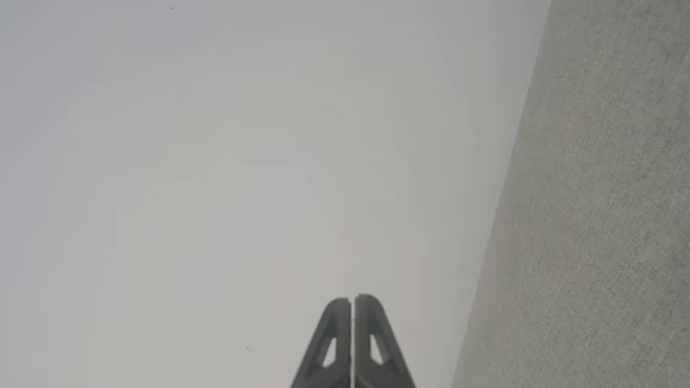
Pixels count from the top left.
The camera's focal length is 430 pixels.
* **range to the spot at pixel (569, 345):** 23.5cm.
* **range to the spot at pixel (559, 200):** 26.6cm.
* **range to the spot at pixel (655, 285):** 17.6cm.
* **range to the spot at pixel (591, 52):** 24.9cm.
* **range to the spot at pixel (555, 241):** 26.5cm.
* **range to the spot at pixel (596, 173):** 22.8cm.
